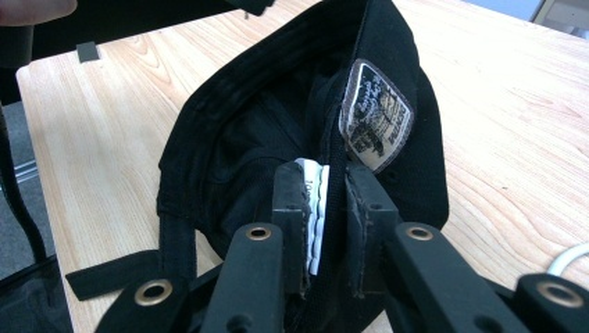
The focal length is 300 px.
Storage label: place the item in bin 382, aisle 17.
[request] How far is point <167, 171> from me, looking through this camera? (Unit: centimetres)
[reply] about 20.9 cm
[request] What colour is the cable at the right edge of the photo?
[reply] White.
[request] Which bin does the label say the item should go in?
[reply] The label says the item should go in bin 382.
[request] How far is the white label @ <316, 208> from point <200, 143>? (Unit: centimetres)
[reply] about 15.3 cm
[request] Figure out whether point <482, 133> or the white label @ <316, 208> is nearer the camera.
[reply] the white label @ <316, 208>
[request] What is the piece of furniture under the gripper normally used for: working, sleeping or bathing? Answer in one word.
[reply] Working
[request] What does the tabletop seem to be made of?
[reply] It seems to be made of light wood or a wood-look laminate.
